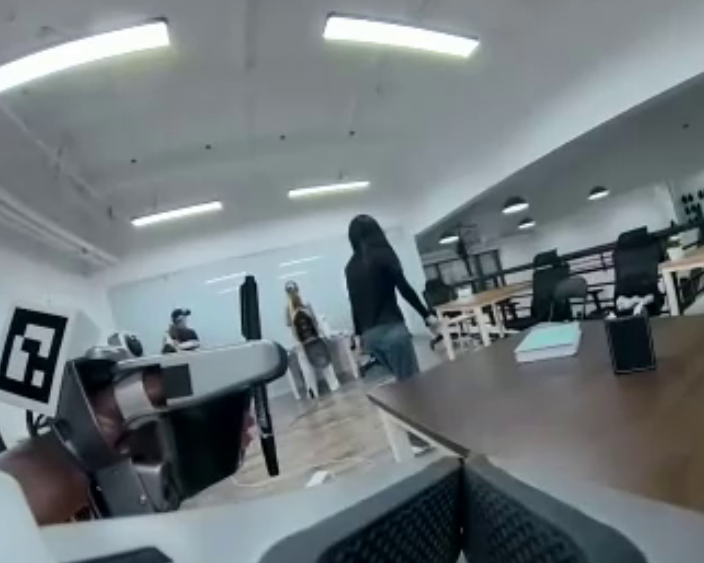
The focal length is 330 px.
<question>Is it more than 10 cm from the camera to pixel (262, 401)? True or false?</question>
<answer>true</answer>
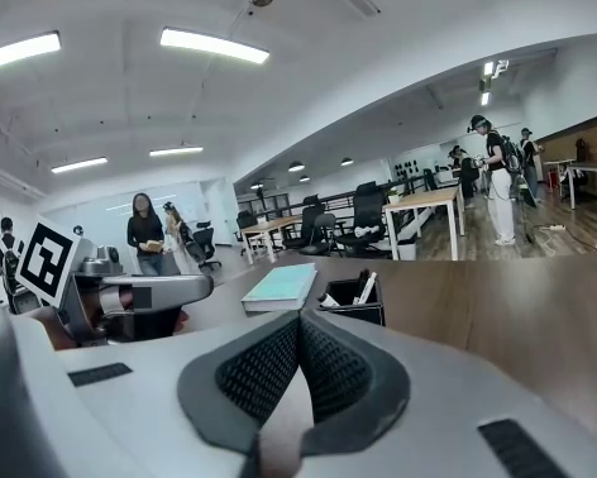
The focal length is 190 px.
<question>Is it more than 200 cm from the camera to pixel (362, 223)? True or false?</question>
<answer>true</answer>
